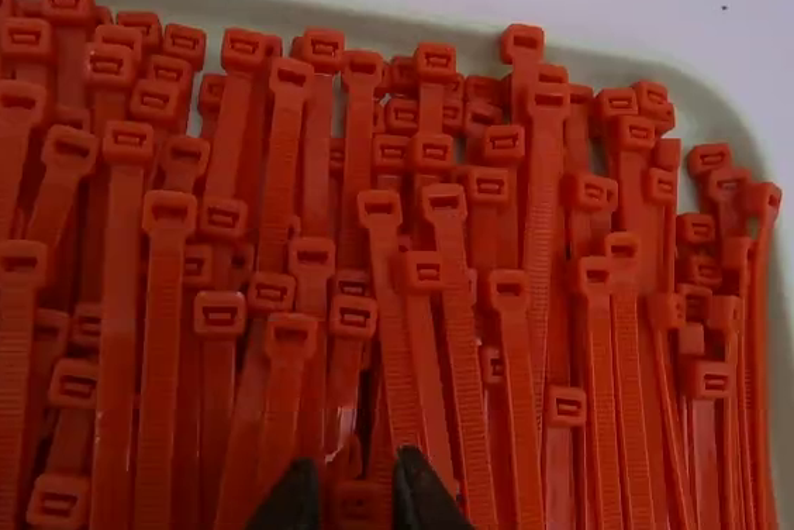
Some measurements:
**Question:** In the wrist camera image, what side-to-side and up-down translation aligns the tool tip with the tray at <213, 7>?
**Answer:** left by 1.3 inches; up by 2.9 inches

**Question:** Teleop check — nudging the hand 2 inches forward, would it still be short of the tray at <213, 7>?
**Answer:** yes

